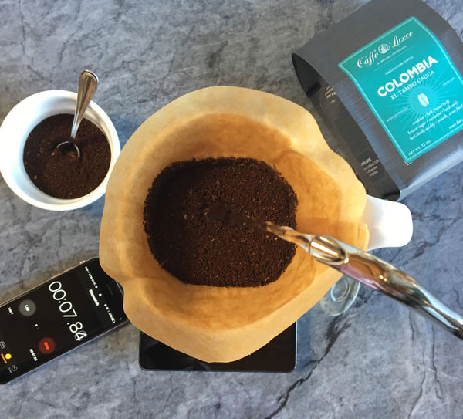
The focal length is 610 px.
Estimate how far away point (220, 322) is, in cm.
44.5
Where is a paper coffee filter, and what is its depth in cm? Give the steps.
Location: (227, 137)
Edge pixels: (171, 346), (278, 98)
Apparent size = √((278 − 171)² + (346 − 98)²) = 270 px
Real size ≈ 19.6 cm
Depth = focal length × real size / apparent size = 610 × 19.6 / 270 = 44.3 cm
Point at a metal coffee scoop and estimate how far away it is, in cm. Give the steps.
Location: (81, 106)
Edge pixels: (69, 150), (91, 71)
Apparent size = √((91 − 69)² + (150 − 71)²) = 82 px
Real size ≈ 6.1 cm
Depth = focal length × real size / apparent size = 610 × 6.1 / 82 = 45.4 cm
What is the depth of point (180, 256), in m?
0.480
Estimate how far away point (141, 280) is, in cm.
44.1
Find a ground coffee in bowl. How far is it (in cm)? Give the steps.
Location: (63, 161)
Edge pixels: (24, 147), (109, 167)
Apparent size = √((109 − 24)² + (167 − 147)²) = 87 px
Real size ≈ 7.0 cm
Depth = focal length × real size / apparent size = 610 × 7.0 / 87 = 49.1 cm
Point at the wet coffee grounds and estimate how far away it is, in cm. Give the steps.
Location: (214, 236)
Edge pixels: (143, 211), (295, 227)
Apparent size = √((295 − 143)² + (227 − 211)²) = 153 px
Real size ≈ 12.0 cm
Depth = focal length × real size / apparent size = 610 × 12.0 / 153 = 47.8 cm
